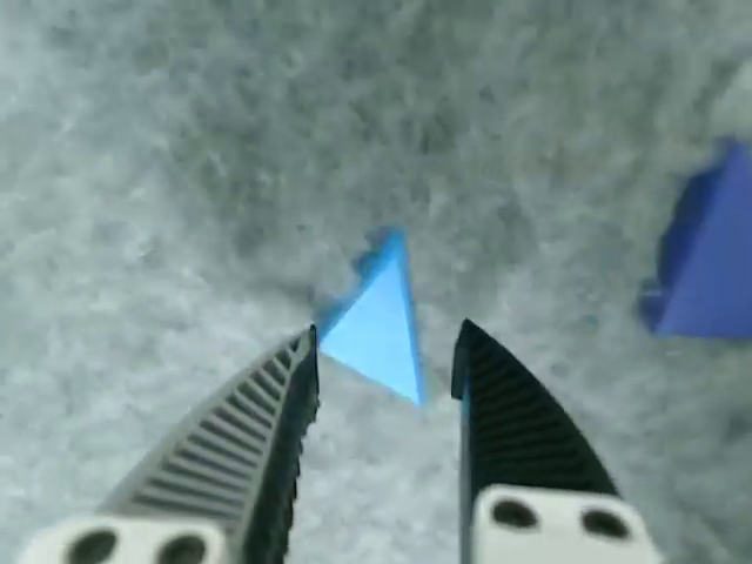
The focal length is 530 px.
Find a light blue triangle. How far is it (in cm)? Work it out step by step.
Pixel: (377, 323)
Endpoints: (317, 328), (415, 314)
Size in pixels = sqrt((415 - 317)^2 + (328 - 314)^2) = 99 px
Real size ≈ 2.4 cm
Depth = focal length * real size / size in pixels = 530 * 2.4 / 99 = 12.8 cm
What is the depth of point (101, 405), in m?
0.136
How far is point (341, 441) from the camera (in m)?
0.148
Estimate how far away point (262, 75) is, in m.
0.102
